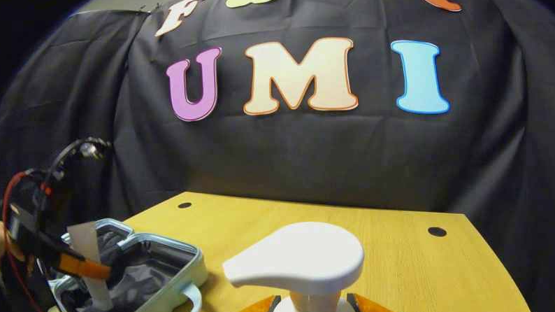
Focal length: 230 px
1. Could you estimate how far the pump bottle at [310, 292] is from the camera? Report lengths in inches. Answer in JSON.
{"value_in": 2.6}
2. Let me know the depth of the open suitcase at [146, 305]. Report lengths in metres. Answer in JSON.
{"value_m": 0.235}
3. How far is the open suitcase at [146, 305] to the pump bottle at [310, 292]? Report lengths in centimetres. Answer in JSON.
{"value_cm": 34.9}
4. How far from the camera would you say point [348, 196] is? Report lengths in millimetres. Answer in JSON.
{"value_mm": 729}
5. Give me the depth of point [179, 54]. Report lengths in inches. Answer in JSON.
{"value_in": 32.7}
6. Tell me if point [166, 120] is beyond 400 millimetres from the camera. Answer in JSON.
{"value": true}
